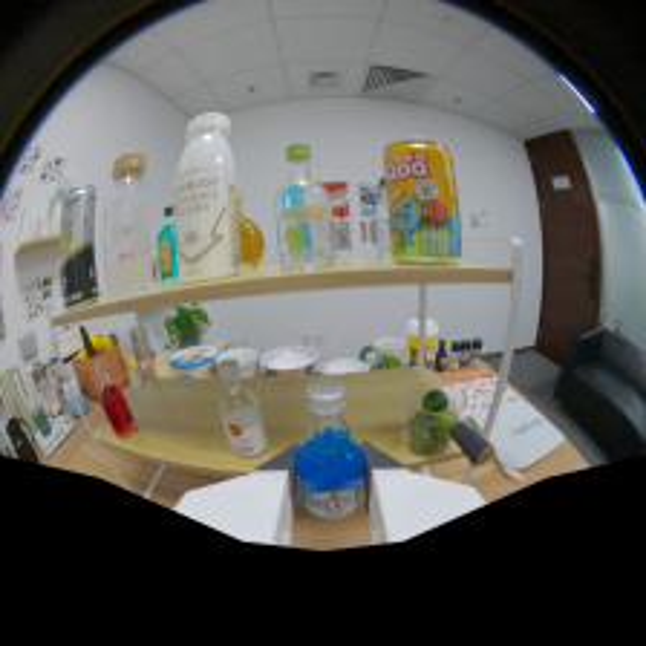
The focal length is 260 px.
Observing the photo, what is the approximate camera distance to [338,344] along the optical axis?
85.11 inches

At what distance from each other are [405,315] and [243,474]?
2.065 metres

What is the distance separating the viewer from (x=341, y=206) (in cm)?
183.0

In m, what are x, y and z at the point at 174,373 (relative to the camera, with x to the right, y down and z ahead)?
(-0.400, 0.131, 0.586)

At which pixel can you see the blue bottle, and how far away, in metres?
[330, 459], 0.103 metres

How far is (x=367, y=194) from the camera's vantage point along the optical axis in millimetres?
1804

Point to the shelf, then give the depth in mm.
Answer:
(289, 284), 149 mm

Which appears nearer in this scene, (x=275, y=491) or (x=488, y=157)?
(x=275, y=491)

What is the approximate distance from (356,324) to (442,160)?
1.995 m

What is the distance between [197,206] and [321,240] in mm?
93

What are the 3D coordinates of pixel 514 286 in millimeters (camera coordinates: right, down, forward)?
(141, -28, 144)

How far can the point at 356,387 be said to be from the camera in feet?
1.108

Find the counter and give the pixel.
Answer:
(188,425)

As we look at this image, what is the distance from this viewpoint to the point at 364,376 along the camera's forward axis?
0.367m

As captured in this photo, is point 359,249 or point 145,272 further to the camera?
point 359,249

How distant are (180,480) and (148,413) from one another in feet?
0.523

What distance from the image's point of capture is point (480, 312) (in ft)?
6.892

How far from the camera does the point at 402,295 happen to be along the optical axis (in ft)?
6.708

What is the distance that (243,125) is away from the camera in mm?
1589

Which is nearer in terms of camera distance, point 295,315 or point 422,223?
point 422,223
